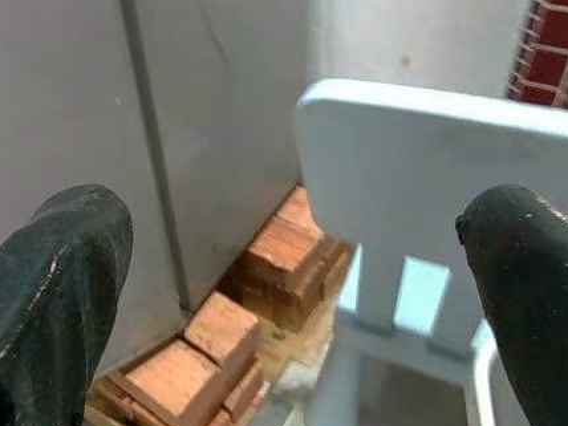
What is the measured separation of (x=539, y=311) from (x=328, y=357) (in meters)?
0.682

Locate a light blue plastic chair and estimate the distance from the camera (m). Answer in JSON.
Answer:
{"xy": [466, 165], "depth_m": 0.381}

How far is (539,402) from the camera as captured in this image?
0.266ft

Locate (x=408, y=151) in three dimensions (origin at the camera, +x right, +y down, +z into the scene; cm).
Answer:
(9.0, -4.5, 39.1)

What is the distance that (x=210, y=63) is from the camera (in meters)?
0.582

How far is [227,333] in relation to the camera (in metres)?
0.759

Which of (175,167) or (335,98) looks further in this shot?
(175,167)

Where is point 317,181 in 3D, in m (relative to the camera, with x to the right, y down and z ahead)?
(0.027, -0.027, 0.446)

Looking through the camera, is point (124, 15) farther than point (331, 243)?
No

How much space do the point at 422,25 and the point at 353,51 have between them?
0.112 meters

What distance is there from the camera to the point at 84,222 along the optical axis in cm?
7.9

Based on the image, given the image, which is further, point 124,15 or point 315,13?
point 315,13

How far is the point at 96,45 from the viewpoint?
1.429 feet

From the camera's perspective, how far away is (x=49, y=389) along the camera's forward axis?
0.214 ft

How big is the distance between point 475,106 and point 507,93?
41.0 centimetres

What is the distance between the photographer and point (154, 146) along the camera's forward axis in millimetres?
549

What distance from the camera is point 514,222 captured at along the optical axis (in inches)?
3.53
